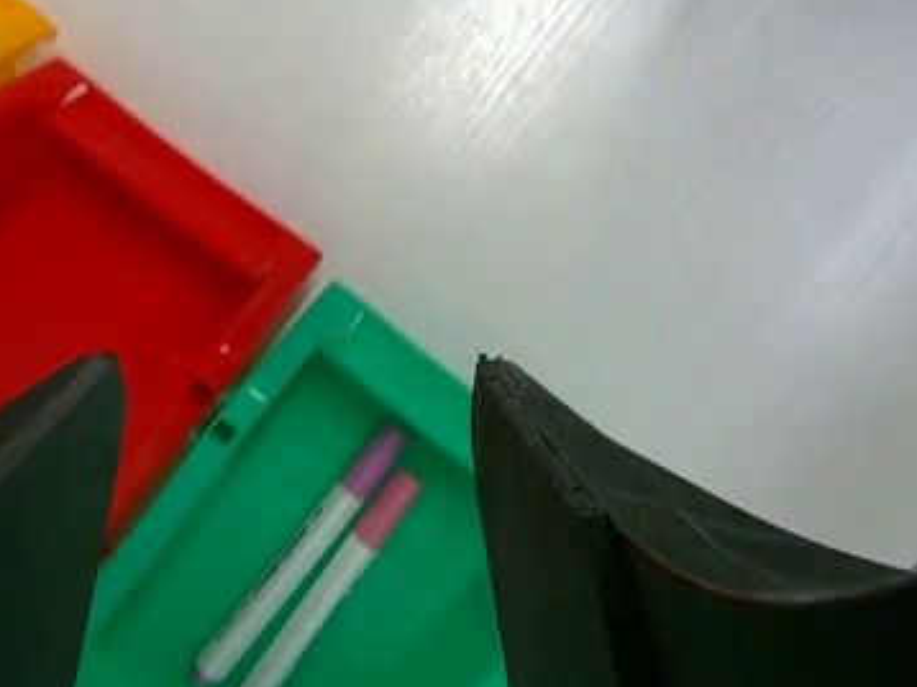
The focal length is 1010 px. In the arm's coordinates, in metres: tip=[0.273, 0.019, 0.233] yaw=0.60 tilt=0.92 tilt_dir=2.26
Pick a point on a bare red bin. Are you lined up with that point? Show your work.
Bare red bin: pixel (42, 234)
Where the gripper would land if lowered vertically: (377, 339)
Error right in the image ≈ -0.130 m
Error up in the image ≈ 0.040 m
Image right, in the arm's axes = (cos(yaw), sin(yaw)) = (cos(0.60), sin(0.60)) = (0.825, 0.565)
Image up, in the arm's axes = (-sin(yaw), cos(yaw)) = (-0.565, 0.825)
Move = error right · image right + error up · image up = -0.130 · (0.825, 0.565) + 0.040 · (-0.565, 0.825) = (-0.130, -0.040) m
New position = tip + move = (0.273, 0.019) + (-0.130, -0.040) = (0.143, -0.021) m
Length of the move = √((-0.130)² + (-0.040)²) = 0.136 m
Lined up (within 0.02 m)? 0.136 ≥ 0.02, so no
